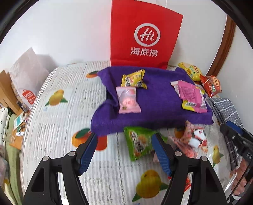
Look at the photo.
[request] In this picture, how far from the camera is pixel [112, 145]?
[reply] 19.3 cm
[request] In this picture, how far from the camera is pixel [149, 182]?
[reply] 15.0 cm
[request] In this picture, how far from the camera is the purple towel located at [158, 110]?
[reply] 25.0 cm
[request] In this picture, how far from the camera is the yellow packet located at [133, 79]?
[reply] 25.7 cm
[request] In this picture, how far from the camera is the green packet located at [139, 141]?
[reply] 16.9 cm
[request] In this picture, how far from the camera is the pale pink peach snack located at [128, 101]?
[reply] 23.8 cm
